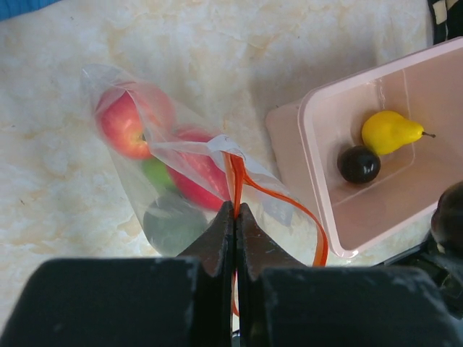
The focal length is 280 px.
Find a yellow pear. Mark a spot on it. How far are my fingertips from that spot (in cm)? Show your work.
Where the fingertips would meet: at (237, 210), depth ≈ 14.9 cm
Yellow pear: at (386, 130), depth ≈ 46.2 cm
Ahead = object depth - fingertip depth = 46.2 - 14.9 = 31.3 cm
Right of the fingertips ≈ 24.8 cm
Down from the fingertips ≈ -9.1 cm
Straight-line distance = √(ahead² + right² + down²) = √(31.3² + 24.8² + (-9.1)²) = 41.0 cm
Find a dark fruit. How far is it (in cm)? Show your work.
Position in the image: (359, 165)
Edges: (345, 151), (373, 179)
Apparent size = √((373 - 345)² + (179 - 151)²) = 40 px
True size ≈ 6.3 cm
Depth = focal length × true size / apparent size = 280 × 6.3 / 40 = 44.1 cm
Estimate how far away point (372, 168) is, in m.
0.454
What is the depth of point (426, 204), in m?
0.402
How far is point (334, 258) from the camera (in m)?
0.540
